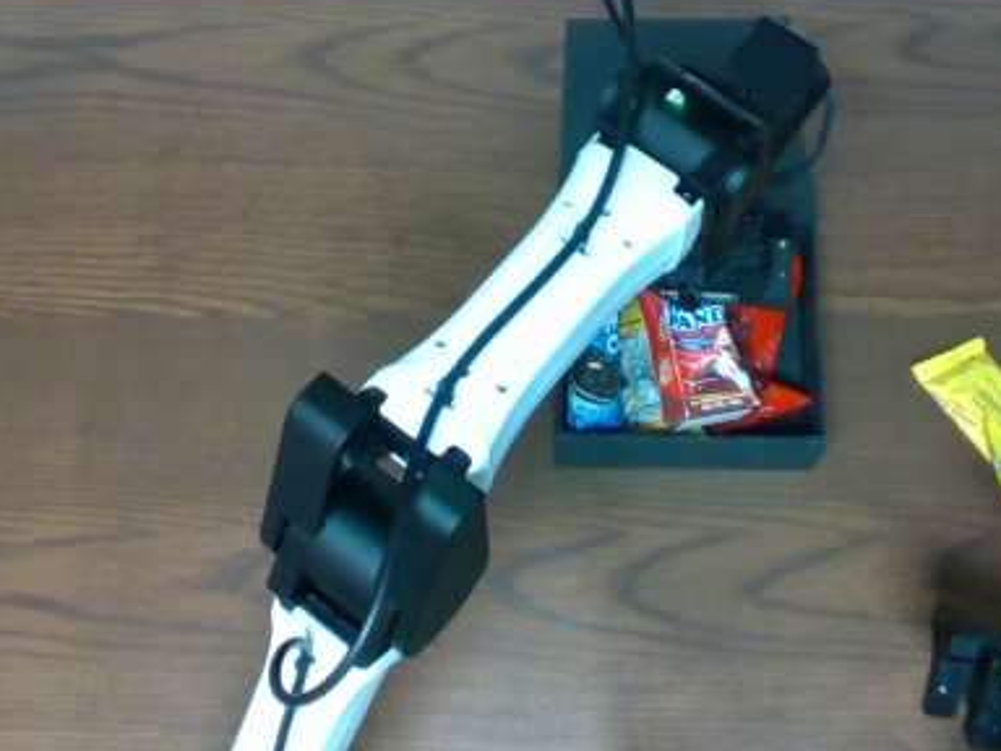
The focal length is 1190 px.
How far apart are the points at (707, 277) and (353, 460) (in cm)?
27.9
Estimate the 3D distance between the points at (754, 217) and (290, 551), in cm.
36.4
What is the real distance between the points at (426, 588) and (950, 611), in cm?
39.9
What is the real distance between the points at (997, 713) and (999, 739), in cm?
2.0
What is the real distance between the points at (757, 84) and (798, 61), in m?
0.025
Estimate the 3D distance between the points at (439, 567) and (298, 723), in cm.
16.5
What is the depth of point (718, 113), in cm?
57.4
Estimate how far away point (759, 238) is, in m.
0.746
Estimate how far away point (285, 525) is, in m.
0.553
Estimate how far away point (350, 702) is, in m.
0.615
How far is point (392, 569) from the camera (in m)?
0.513
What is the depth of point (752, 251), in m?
0.745
